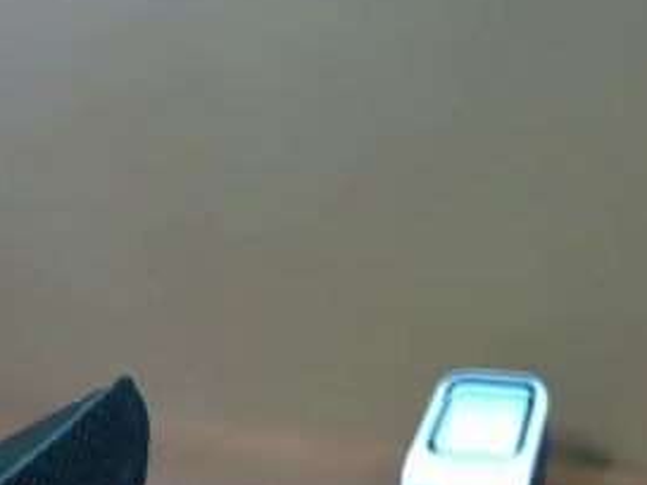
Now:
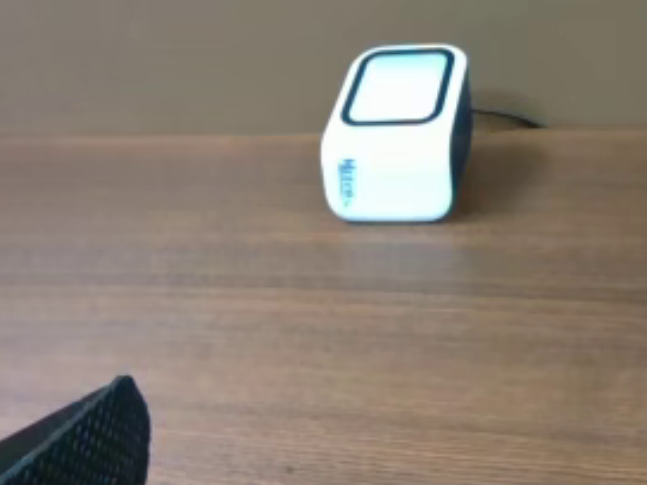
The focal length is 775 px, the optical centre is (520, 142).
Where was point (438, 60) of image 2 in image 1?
[522, 395]
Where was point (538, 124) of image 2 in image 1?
[607, 463]
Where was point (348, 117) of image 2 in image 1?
[432, 445]
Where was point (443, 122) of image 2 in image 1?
[521, 464]
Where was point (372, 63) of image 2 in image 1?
[458, 389]
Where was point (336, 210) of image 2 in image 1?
out of view
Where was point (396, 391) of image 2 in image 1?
out of view
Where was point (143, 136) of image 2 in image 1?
[226, 427]
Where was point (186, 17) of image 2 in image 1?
[292, 320]
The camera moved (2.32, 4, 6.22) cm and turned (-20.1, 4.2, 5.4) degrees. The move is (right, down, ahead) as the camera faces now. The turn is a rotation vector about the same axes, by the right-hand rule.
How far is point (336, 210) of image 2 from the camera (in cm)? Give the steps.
In image 1: out of view, so can't triangulate
Estimated depth ~ 52.2 cm
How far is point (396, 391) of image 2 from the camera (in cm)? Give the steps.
In image 1: out of view, so can't triangulate
Estimated depth ~ 37.3 cm
